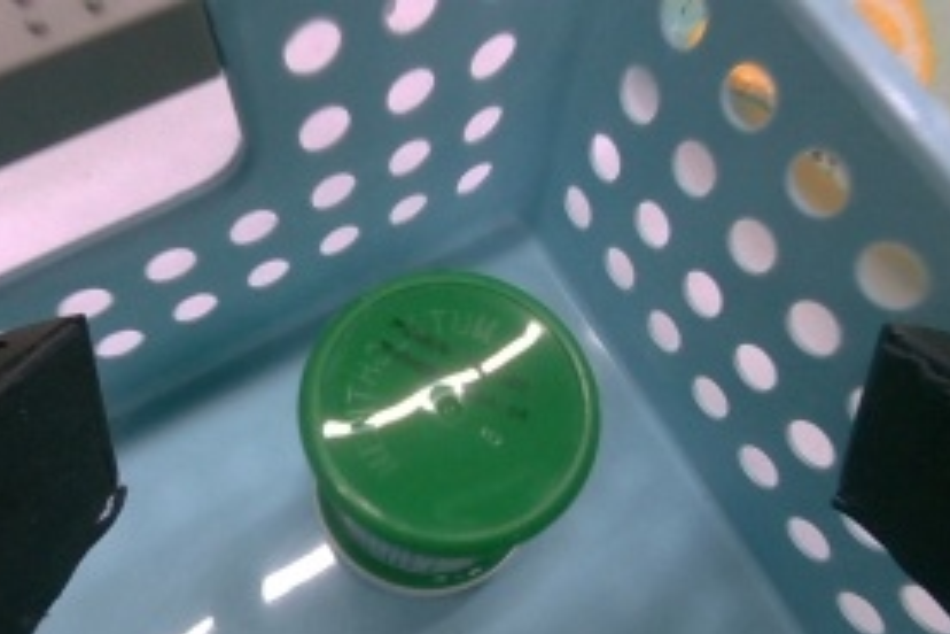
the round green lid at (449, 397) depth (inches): 3.9
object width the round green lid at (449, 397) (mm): 39
